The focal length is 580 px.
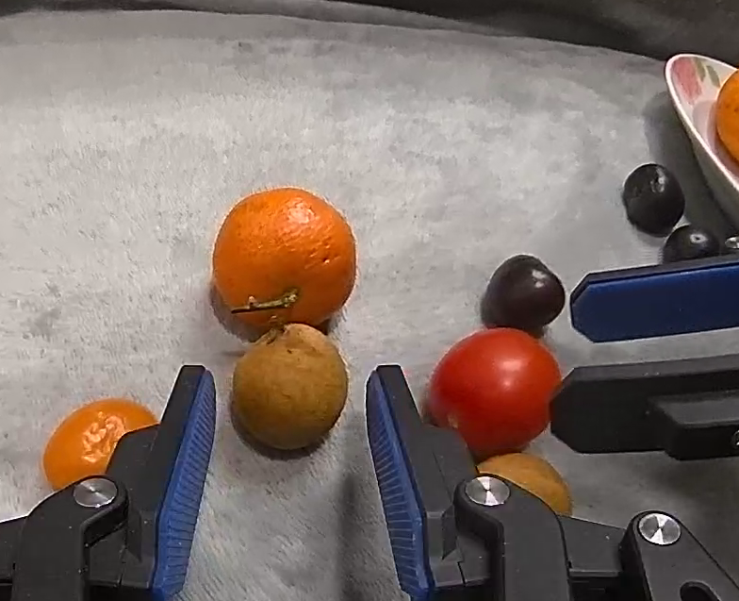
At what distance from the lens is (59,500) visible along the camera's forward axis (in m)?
0.074

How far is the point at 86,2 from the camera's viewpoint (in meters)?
0.222

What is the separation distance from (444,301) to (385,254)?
23mm

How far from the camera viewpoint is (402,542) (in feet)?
0.269

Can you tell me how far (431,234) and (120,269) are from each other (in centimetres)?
9.6

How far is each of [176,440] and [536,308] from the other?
107mm

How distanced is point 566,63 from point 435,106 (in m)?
0.107

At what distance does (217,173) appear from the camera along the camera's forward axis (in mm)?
178

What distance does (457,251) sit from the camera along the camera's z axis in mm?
184

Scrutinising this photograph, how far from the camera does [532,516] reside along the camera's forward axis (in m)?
0.077

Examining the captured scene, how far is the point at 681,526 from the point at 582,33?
12.50 inches

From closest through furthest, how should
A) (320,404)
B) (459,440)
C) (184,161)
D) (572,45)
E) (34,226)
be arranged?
1. (459,440)
2. (320,404)
3. (34,226)
4. (184,161)
5. (572,45)

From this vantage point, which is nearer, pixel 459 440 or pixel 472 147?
pixel 459 440

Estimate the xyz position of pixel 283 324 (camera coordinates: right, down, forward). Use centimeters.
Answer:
(-2.1, 0.6, 13.9)

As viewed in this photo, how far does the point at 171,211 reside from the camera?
16.5 cm

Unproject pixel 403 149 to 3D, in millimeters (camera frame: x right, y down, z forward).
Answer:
(13, -54, 206)

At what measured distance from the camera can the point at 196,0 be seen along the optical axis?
23.7 centimetres

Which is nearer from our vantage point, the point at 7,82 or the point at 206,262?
the point at 206,262

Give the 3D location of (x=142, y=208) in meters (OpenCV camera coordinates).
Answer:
(-0.068, -0.027, 0.163)

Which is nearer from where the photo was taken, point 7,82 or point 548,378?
point 548,378

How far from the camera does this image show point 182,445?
9.3cm

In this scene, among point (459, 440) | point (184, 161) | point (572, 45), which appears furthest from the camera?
point (572, 45)
